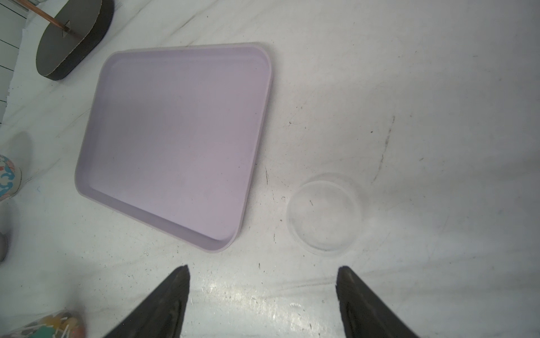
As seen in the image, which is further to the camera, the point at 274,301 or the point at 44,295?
the point at 44,295

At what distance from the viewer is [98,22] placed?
33.4cm

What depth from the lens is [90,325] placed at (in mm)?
274

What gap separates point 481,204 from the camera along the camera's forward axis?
14.3 centimetres

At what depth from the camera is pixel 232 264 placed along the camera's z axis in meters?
0.208

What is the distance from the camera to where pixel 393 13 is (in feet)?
0.591

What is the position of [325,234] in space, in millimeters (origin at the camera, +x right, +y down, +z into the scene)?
(60, 57, 178)

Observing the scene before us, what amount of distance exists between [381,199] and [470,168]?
66 mm

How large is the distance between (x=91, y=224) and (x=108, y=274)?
8.1 centimetres

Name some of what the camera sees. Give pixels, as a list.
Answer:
- clear round lid [323, 213]

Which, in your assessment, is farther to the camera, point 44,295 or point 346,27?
point 44,295

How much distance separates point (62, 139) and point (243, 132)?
0.389 m

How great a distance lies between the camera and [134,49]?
315 millimetres

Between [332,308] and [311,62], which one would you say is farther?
[311,62]

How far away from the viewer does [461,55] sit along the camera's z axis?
0.157 metres

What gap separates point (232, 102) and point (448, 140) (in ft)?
0.690

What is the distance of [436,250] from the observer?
149 millimetres

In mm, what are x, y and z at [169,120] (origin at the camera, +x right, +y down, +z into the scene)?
(-128, -62, 261)
